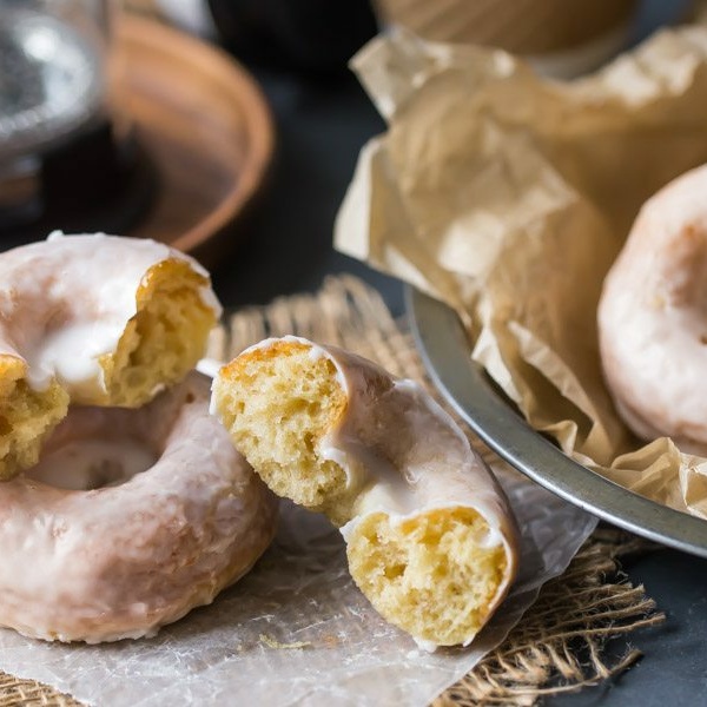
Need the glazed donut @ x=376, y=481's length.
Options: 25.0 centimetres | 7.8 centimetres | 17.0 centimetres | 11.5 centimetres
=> 7.8 centimetres
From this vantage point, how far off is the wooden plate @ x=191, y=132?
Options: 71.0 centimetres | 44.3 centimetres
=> 71.0 centimetres
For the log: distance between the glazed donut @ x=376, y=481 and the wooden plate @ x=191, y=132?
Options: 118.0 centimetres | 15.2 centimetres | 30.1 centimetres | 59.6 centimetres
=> 30.1 centimetres
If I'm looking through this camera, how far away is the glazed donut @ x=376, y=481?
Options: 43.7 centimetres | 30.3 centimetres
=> 43.7 centimetres
